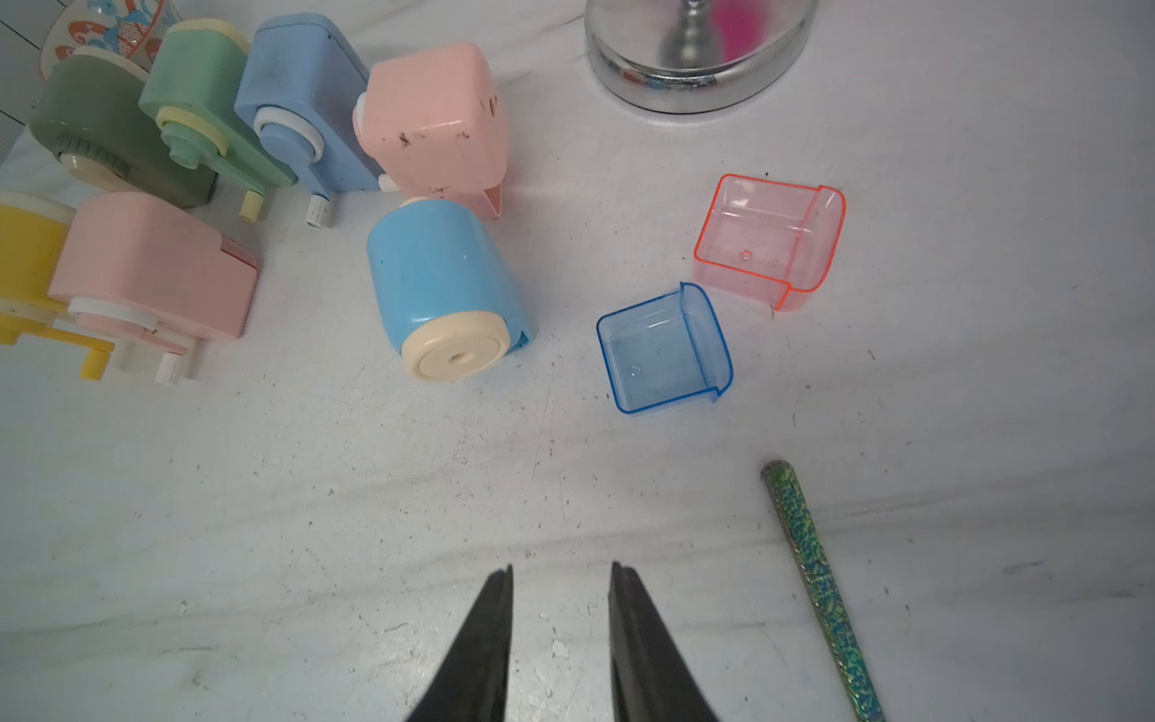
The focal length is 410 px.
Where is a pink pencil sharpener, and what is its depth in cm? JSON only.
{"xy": [154, 281], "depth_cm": 22.9}
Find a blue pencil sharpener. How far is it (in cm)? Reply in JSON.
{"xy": [455, 322], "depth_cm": 16.9}
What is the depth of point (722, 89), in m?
0.249
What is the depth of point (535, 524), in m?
0.217
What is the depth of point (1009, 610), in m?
0.174
